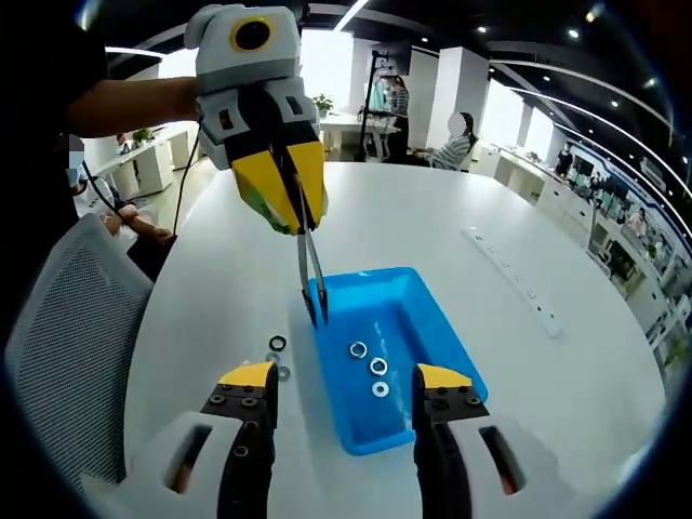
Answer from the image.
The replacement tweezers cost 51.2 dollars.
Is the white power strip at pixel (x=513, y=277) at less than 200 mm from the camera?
no
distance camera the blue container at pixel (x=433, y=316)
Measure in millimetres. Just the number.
214
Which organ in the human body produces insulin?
Insulin is produced by the pancreas.
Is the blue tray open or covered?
The blue tray is open.
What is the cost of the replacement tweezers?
The replacement tweezers cost 51.2 dollars.
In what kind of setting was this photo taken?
An indoor office
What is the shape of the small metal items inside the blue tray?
Round, ring-shaped
